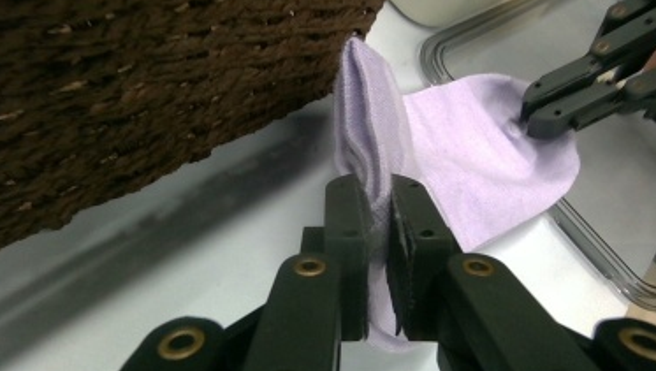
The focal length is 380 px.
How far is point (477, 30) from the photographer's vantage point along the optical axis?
10.26 inches

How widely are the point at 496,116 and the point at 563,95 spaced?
0.032m

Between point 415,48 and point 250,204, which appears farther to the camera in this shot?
point 415,48

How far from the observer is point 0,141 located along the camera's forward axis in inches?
3.55

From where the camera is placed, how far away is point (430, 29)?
0.246 m

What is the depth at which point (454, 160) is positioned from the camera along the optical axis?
6.86 inches

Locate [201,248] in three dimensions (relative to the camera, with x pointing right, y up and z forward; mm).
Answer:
(-47, -24, 143)

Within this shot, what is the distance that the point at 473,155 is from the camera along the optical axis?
0.608 feet

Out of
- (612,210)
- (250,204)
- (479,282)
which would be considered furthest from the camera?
(612,210)

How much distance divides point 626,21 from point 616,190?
10.2 cm

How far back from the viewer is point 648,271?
0.684 feet

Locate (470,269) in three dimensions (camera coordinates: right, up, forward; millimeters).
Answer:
(25, -15, 67)

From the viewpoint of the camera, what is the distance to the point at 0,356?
11.2 centimetres

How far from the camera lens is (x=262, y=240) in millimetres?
151

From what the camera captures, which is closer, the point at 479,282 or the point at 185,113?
the point at 479,282

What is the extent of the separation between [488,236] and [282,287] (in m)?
0.137

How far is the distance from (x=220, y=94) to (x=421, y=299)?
9.9 cm

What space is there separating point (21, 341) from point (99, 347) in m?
0.021

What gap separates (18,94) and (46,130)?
0.064 ft

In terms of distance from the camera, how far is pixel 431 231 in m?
0.075

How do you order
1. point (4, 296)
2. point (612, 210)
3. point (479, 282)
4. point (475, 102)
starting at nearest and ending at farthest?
point (479, 282), point (4, 296), point (475, 102), point (612, 210)

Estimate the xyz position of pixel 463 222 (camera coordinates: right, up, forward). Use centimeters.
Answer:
(6.0, -1.6, 16.8)

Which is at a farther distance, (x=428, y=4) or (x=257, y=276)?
(x=428, y=4)
